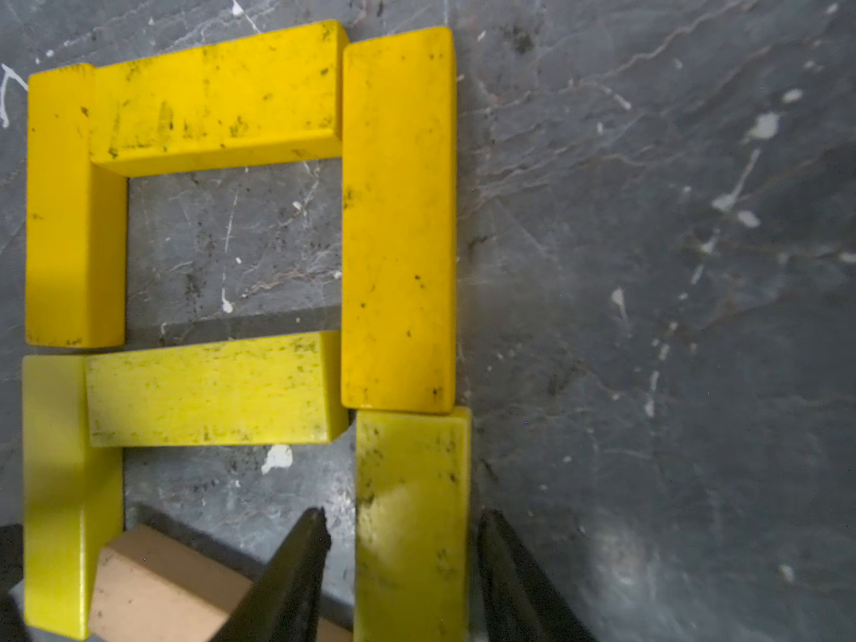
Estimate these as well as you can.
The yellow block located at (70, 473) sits 5 inches from the gripper's fingertips.
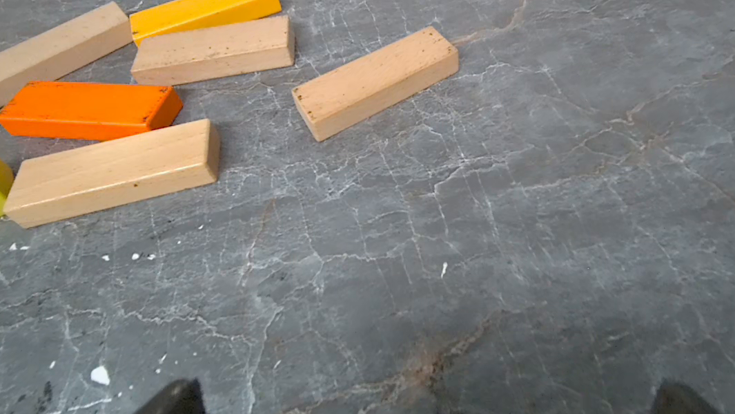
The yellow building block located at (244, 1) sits 11 inches from the gripper's fingertips.
